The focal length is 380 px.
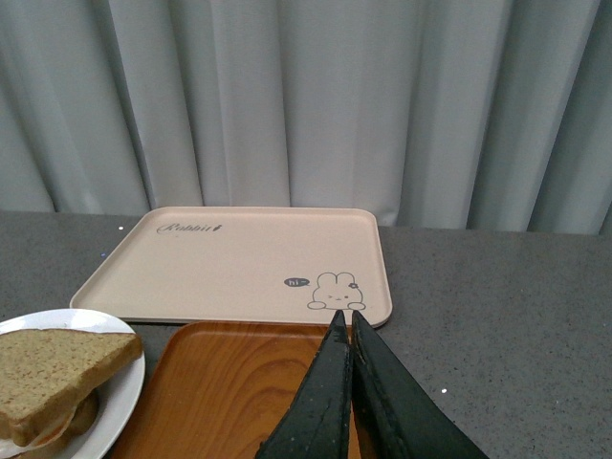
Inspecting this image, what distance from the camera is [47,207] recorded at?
68.1 centimetres

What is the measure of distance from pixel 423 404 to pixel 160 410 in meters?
0.335

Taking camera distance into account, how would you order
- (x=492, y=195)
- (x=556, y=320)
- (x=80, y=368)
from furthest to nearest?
(x=492, y=195), (x=556, y=320), (x=80, y=368)

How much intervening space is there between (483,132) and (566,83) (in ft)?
0.363

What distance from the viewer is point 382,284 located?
0.481 metres

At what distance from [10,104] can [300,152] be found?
45.9 cm

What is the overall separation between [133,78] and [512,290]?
0.574 meters

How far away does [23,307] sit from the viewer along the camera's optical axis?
0.465 meters

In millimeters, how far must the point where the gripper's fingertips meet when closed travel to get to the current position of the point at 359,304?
363

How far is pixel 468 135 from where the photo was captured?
0.537 m

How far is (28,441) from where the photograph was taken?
10.44 inches

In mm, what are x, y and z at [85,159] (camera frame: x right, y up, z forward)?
(-355, 120, 605)

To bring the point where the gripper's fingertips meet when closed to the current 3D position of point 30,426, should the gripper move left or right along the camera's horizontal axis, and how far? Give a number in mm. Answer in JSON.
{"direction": "left", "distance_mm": 201}

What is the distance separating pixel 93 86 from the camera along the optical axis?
1.786 feet

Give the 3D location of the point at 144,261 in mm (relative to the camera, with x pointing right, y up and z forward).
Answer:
(-229, -39, 535)

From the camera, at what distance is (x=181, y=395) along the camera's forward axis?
35.0 cm

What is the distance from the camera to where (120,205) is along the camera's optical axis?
654mm

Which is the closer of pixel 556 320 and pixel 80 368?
pixel 80 368

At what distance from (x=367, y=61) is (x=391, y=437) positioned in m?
0.516

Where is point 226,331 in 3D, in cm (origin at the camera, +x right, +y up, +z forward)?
(-8.8, -10.6, 41.5)

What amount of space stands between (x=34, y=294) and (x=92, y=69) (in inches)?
12.51

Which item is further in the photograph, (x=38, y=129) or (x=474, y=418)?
(x=38, y=129)

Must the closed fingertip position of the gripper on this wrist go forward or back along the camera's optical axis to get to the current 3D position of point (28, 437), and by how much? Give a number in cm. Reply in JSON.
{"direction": "forward", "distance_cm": 16.4}

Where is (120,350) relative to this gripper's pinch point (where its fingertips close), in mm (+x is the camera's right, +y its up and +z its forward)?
(-170, -78, 227)

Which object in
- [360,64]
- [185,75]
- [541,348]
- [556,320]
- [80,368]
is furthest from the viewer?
[185,75]

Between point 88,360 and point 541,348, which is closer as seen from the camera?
point 88,360

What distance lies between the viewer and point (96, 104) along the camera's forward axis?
0.559 metres
